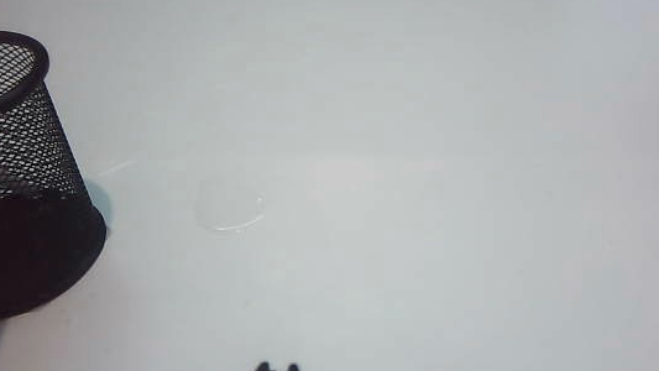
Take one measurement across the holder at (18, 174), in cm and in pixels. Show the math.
Physical size ~ 12.4 cm
Endpoints: (18, 34), (18, 314)
Size in the image = 314 - 34 = 280 px
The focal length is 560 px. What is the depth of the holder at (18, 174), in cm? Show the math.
Depth = focal length * physical size / size in the image = 560 * 12.4 / 280 = 24.8 cm
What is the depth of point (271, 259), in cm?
27.4
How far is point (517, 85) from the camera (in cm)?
39.9
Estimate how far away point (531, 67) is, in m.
0.420
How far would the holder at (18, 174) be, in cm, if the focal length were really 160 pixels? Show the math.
Depth = focal length * physical size / size in the image = 160 * 12.4 / 280 = 7.1 cm
